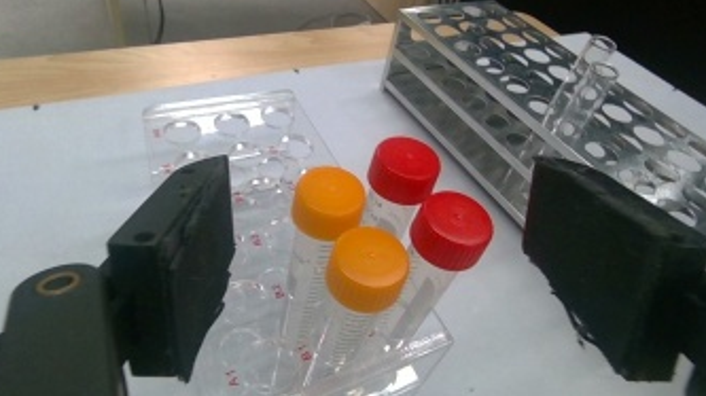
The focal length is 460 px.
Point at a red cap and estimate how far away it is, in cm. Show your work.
Position in the image: (452, 221)
Edge pixels: (418, 211), (483, 250)
Span in the image = √((483 - 418)² + (250 - 211)²) = 76 px
Actual span ≈ 2.0 cm
Distance from the camera = focal length · actual span / span in the image = 460 · 2.0 / 76 = 12.1 cm
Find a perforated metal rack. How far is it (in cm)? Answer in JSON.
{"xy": [478, 68], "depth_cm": 30.3}
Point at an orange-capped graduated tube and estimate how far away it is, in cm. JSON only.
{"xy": [327, 202], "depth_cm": 13.0}
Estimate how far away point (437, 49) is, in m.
0.324
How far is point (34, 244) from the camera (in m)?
0.241
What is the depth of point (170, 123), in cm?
21.9
